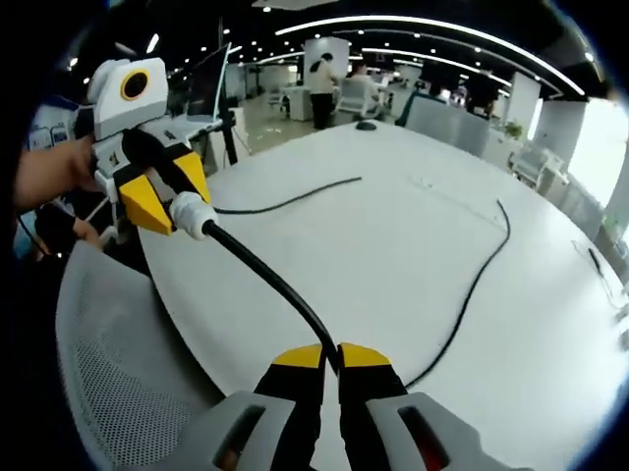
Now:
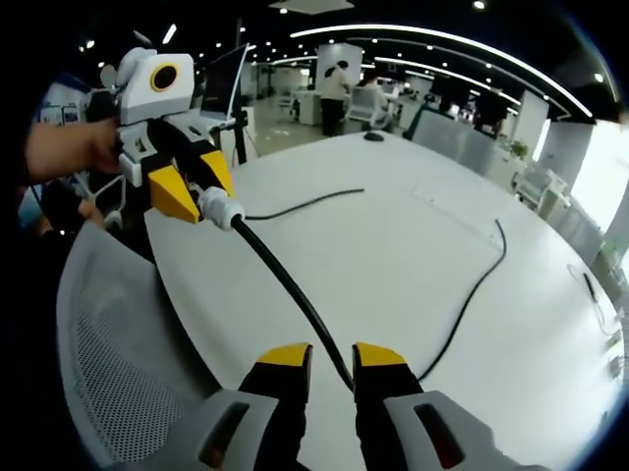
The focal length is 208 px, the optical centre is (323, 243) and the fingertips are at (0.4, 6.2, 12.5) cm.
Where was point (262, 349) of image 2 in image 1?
[276, 352]
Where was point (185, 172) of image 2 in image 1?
[162, 179]
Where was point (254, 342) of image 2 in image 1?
[256, 348]
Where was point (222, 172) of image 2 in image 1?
[196, 175]
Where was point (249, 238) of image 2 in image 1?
[227, 242]
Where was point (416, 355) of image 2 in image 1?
[420, 347]
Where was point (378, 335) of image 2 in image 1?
[382, 328]
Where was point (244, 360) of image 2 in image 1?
[245, 366]
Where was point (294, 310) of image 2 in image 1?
[290, 310]
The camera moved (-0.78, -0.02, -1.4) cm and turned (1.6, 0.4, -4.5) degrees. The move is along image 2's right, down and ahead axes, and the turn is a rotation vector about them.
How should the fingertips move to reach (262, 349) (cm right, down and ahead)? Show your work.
Match in image 1: (276, 352)
Lens distortion: too large to triangulate
Depth ≈ 22.3 cm
Right of the camera ≈ -7.5 cm
Down from the camera ≈ 13.0 cm
From the fingertips = (right, down, depth) - fingertips = (-7.5, 13.0, 22.3) - (0.4, 6.2, 12.5) = (-7.9, 6.8, 9.8) cm
Is that point where the fingertips would close? no
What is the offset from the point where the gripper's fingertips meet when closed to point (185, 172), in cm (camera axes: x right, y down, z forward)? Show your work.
Match in image 1: (162, 179)
Lens distortion: too large to triangulate
Depth ≈ 13.5 cm
Right of the camera ≈ -11.3 cm
Down from the camera ≈ -5.9 cm
From the fingertips = (right, down, depth) - fingertips = (-11.3, -5.9, 13.5) - (0.4, 6.2, 12.5) = (-11.7, -12.1, 1.0) cm
Is that point where the fingertips would close? no
